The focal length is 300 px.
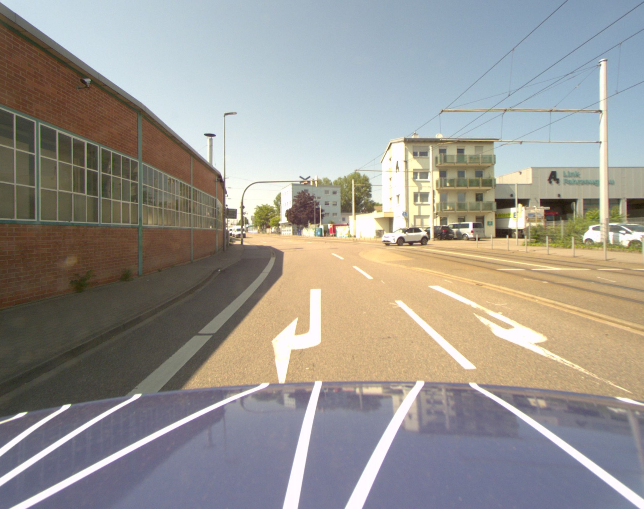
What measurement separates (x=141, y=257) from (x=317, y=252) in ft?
41.5

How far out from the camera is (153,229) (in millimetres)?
10042

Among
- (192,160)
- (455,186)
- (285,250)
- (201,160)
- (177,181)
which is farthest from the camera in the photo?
(455,186)

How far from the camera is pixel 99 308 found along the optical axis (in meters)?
6.24

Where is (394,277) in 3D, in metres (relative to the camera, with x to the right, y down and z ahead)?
(2.39, 0.74, 10.05)

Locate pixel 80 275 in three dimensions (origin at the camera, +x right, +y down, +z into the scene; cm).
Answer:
(-559, 47, 699)

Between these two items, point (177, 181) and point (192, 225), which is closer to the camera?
point (177, 181)

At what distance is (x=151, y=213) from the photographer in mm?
9780

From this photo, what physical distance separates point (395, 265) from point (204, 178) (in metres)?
11.0

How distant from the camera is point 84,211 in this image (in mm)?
7976

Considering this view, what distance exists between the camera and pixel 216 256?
1811 centimetres

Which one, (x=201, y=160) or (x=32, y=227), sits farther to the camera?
(x=201, y=160)

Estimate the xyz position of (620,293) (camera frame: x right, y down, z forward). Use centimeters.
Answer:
(674, 85, 697)

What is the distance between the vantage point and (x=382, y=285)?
8816mm

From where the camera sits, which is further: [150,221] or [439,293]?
[150,221]

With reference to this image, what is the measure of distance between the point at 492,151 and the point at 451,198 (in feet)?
24.6

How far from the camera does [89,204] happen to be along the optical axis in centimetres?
721

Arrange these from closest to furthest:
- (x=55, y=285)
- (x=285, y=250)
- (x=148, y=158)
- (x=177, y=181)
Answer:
(x=55, y=285), (x=148, y=158), (x=177, y=181), (x=285, y=250)

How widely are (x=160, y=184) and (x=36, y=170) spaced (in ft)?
15.4

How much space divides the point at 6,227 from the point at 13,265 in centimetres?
70

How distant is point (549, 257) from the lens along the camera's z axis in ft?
49.2

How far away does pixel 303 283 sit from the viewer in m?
9.30

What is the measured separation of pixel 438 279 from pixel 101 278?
9499 mm
